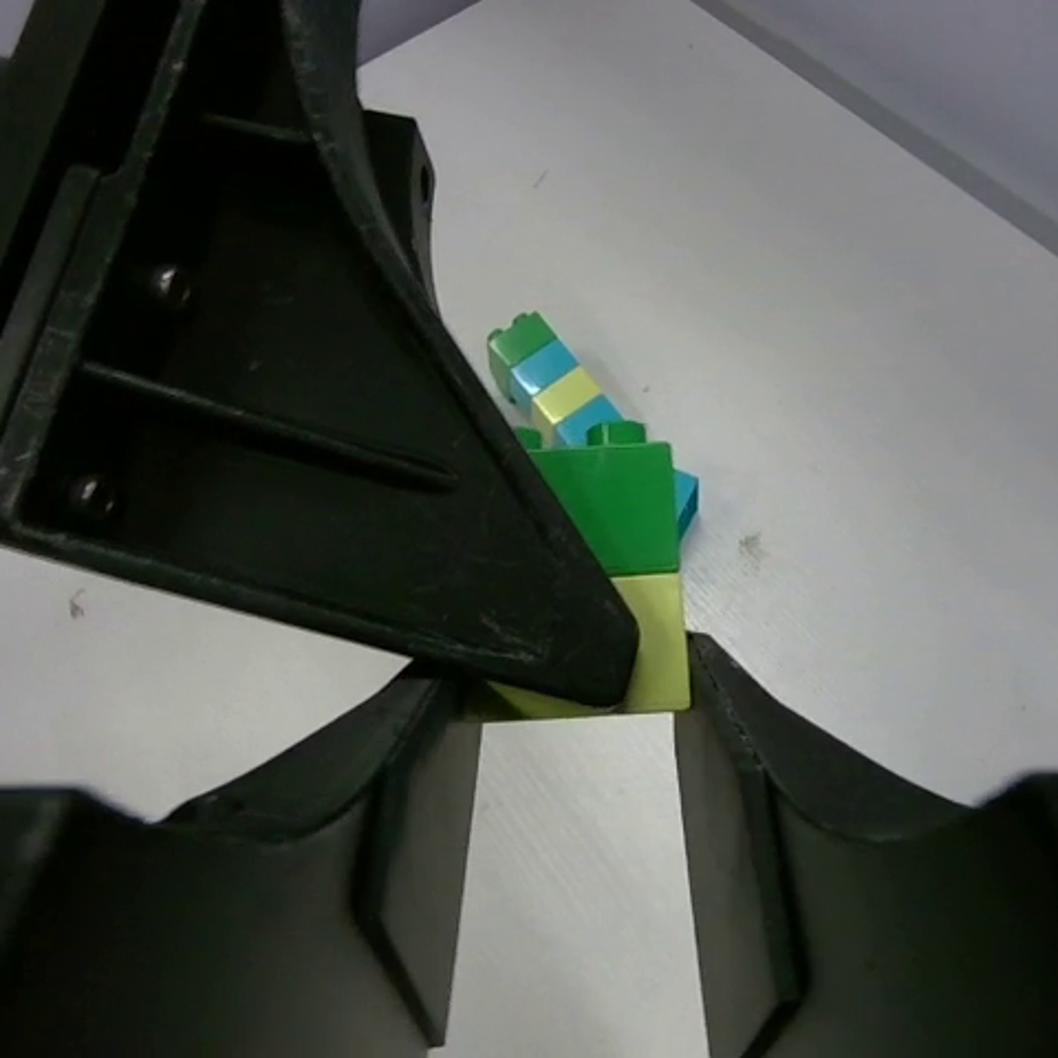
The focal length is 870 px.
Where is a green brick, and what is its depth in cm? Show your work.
Pixel: (527, 336)
Opposite edges: (492, 374), (539, 315)
Size in the image = sqrt((539 - 492)^2 + (374 - 315)^2) = 75 px
Actual size: about 3.9 cm
Distance from the camera = focal length * actual size / size in the image = 870 * 3.9 / 75 = 45.2 cm
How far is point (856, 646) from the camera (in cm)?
40.4
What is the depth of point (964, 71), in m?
0.53
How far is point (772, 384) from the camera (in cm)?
47.4
